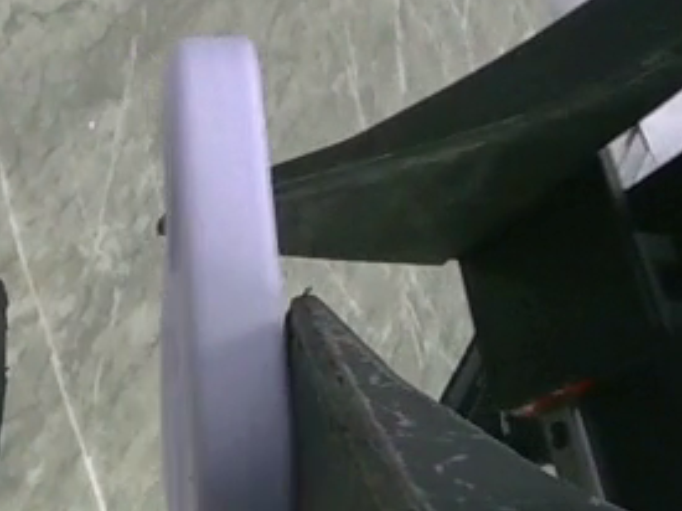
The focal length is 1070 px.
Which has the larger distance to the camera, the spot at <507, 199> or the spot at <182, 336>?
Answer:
The spot at <507, 199>
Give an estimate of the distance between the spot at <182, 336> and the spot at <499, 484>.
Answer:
6.3cm
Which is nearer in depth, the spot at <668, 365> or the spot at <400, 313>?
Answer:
The spot at <668, 365>
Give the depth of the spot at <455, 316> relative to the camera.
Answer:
62.1cm
